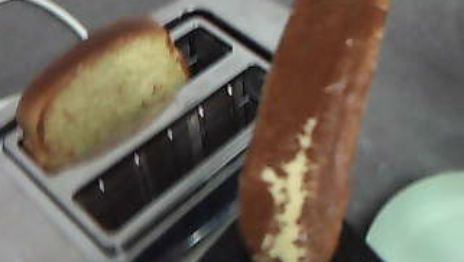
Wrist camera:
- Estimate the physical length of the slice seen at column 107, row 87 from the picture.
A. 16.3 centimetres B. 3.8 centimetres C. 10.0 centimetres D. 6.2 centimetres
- C. 10.0 centimetres
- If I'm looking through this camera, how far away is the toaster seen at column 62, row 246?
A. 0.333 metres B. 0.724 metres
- A. 0.333 metres
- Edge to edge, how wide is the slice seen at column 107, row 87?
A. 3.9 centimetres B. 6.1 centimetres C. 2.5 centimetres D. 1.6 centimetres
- B. 6.1 centimetres
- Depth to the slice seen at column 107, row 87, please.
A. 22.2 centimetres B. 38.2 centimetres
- B. 38.2 centimetres
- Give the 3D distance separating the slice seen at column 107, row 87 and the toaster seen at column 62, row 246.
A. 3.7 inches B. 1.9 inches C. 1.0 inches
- A. 3.7 inches
